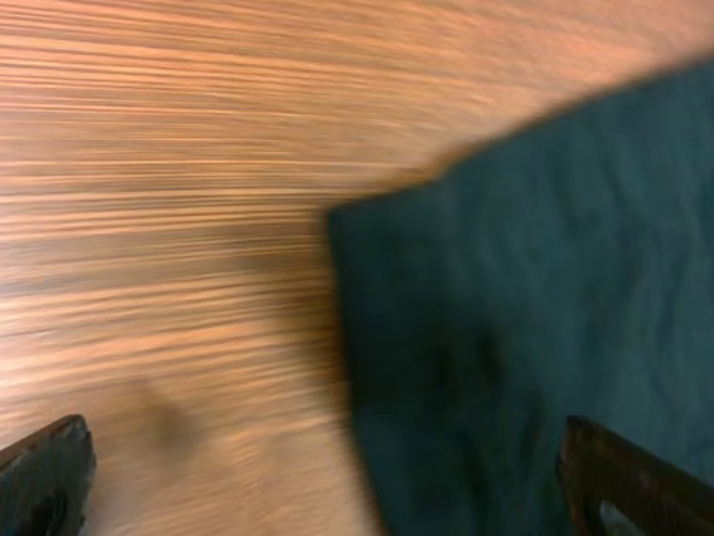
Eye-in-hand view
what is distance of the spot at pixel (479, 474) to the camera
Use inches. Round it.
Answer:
It's roughly 7 in from the lens.
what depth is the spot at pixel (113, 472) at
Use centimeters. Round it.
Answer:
Maybe 12 cm.
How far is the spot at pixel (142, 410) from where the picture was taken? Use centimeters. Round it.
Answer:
It's 13 cm away.
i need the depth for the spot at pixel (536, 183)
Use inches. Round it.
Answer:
Depth: 8 in.
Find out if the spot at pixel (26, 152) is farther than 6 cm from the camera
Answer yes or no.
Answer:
yes
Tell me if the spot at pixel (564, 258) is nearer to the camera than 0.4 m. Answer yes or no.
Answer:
yes
